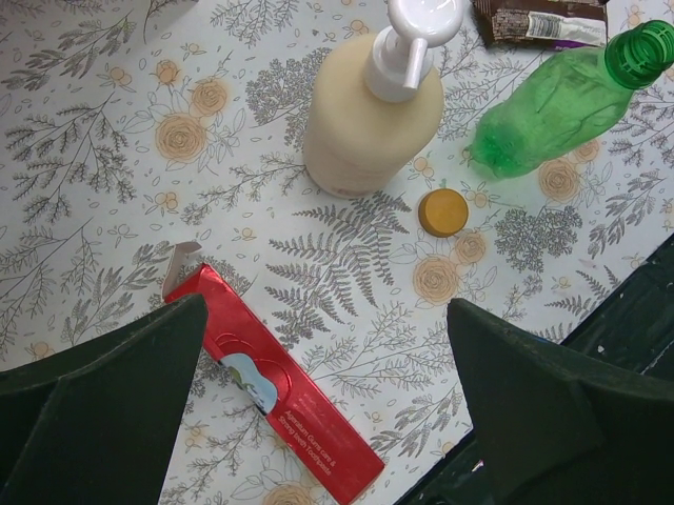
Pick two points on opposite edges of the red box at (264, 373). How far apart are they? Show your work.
Actual size: about 3.6 cm
Opposite edges: (245, 390), (287, 354)
Size in pixels = sqrt((287 - 245)^2 + (390 - 354)^2) = 55 px
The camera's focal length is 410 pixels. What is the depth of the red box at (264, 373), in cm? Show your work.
Distance = focal length * actual size / size in pixels = 410 * 3.6 / 55 = 26.8 cm
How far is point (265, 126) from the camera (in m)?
0.337
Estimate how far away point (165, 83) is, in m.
0.330
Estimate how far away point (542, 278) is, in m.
0.356
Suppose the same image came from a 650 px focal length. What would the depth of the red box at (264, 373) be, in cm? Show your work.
Distance = focal length * actual size / size in pixels = 650 * 3.6 / 55 = 42.5 cm
